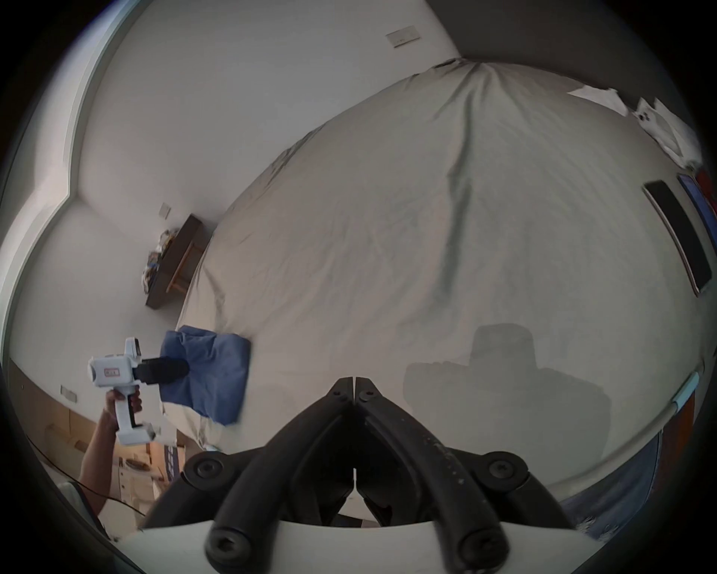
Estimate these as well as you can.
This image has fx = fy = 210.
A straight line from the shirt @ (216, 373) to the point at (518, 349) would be 43.6 cm long.
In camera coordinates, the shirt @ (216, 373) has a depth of 30.7 cm.
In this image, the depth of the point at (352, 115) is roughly 77.5 cm.
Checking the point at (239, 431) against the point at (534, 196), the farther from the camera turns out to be the point at (239, 431).
